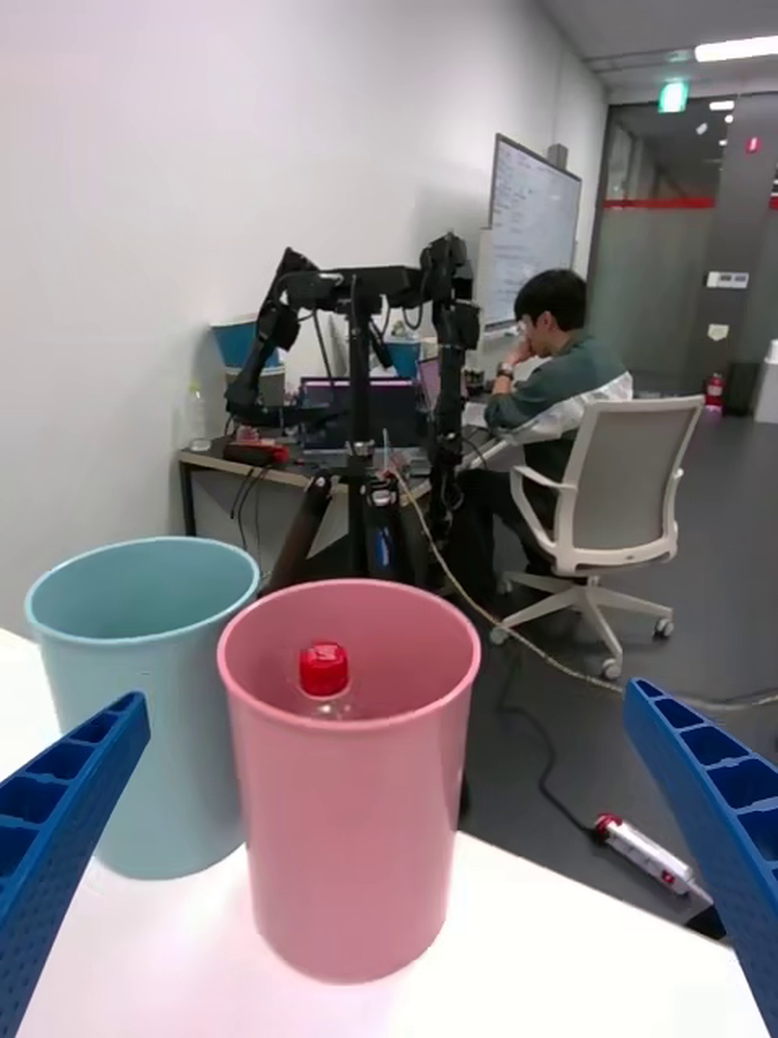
For the pink bin, is its width over 90 mm?
Yep.
What is the true length of the pink bin, not its size in pixels, in mm?
269 mm.
what depth is the pink bin at
In mm, please.
348 mm.
